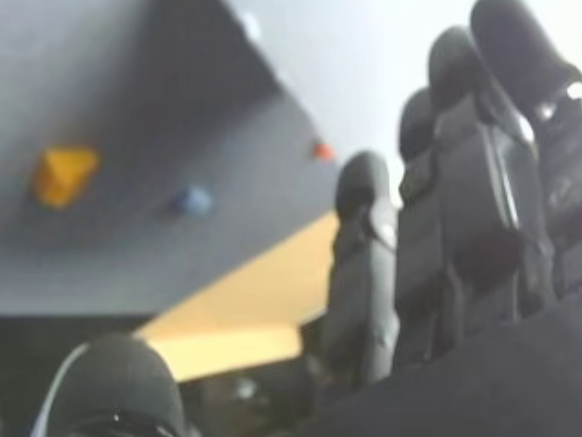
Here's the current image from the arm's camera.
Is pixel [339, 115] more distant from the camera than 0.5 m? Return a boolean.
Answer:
false
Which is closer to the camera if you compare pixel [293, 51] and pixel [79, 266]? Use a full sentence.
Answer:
Between pixel [293, 51] and pixel [79, 266], the one closer to the camera is pixel [293, 51].
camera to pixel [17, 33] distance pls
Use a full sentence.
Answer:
The estimated depth of pixel [17, 33] from the camera is 0.328 m.
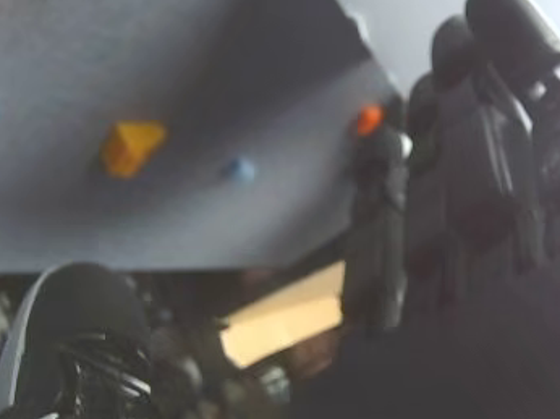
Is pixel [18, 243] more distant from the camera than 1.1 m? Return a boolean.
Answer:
false
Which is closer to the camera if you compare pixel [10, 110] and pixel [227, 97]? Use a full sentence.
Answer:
Between pixel [10, 110] and pixel [227, 97], the one closer to the camera is pixel [10, 110].
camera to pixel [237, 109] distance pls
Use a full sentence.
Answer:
The estimated depth of pixel [237, 109] from the camera is 0.421 m.
